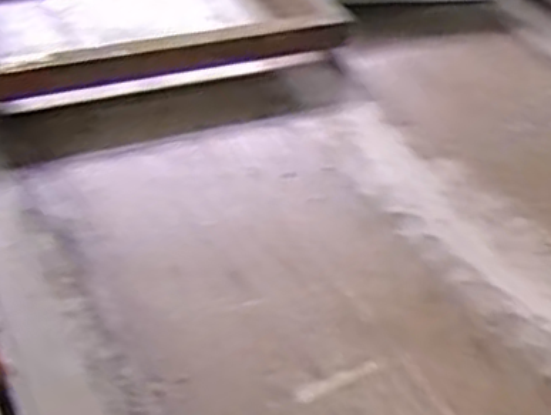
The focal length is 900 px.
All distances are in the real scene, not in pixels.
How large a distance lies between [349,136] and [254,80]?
16.2 cm

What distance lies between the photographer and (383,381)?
710 mm

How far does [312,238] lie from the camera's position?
85.3 centimetres

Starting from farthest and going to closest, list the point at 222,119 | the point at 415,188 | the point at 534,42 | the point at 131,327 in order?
the point at 534,42, the point at 222,119, the point at 415,188, the point at 131,327

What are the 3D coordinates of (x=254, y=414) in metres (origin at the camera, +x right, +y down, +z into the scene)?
(-0.016, 0.154, 0.675)

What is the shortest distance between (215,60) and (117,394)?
1.647ft

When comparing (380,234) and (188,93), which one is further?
(188,93)

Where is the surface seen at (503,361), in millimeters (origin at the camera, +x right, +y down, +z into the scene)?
(187, 126, 731)

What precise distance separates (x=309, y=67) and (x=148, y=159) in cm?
27.0

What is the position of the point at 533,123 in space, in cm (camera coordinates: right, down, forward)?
(30.3, -9.9, 104.0)

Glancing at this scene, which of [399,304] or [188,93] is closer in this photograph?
[399,304]

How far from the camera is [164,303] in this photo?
764 mm

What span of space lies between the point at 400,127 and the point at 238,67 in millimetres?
217

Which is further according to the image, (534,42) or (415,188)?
(534,42)

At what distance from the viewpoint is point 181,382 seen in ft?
2.292

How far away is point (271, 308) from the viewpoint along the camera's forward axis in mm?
770

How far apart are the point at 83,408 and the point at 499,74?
0.697 m

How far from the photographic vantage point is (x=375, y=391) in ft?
2.305

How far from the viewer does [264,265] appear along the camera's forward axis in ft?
2.649

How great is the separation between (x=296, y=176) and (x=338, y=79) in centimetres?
22.3

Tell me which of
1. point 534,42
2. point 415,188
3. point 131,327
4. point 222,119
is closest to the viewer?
point 131,327

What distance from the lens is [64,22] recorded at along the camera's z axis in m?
1.163

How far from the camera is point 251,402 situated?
68.2 centimetres
